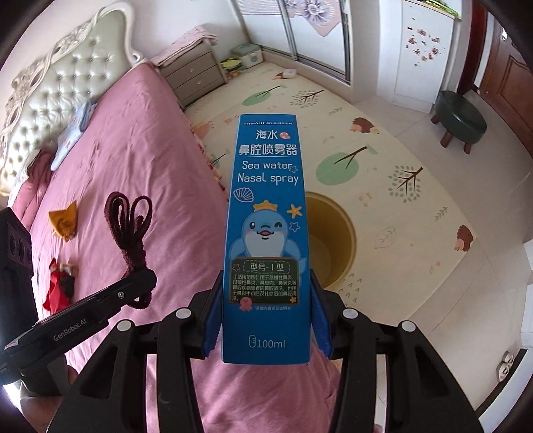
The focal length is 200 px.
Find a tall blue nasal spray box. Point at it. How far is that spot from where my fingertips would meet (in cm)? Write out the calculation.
Where the fingertips would meet: pixel (267, 280), depth ~ 12.9 cm
Tall blue nasal spray box: pixel (267, 283), depth ~ 10.3 cm
Ahead = object depth - fingertip depth = 10.3 - 12.9 = -2.6 cm
Right of the fingertips ~ 0.0 cm
Down from the fingertips ~ -0.6 cm
Total distance = sqrt(ahead**2 + right**2 + down**2) = sqrt((-2.6)**2 + 0.0**2 + (-0.6)**2) = 2.7 cm
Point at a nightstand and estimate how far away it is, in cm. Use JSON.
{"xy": [195, 74], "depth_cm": 117.8}
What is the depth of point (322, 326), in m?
0.08
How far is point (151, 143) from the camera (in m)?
0.43
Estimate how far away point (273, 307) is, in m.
0.10
